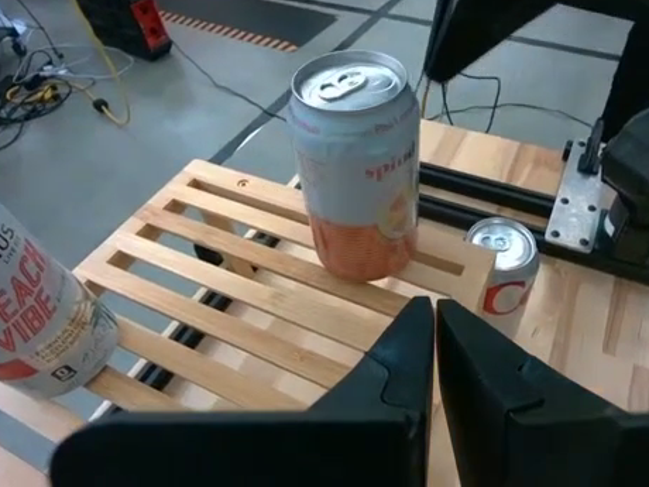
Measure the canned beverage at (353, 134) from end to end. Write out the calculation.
True size ≈ 12.6 cm
Endpoints: (353, 51), (353, 280)
Apparent size = 280 - 51 = 229 px
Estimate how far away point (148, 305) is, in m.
0.279
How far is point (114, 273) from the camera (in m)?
0.296
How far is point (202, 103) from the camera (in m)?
2.264
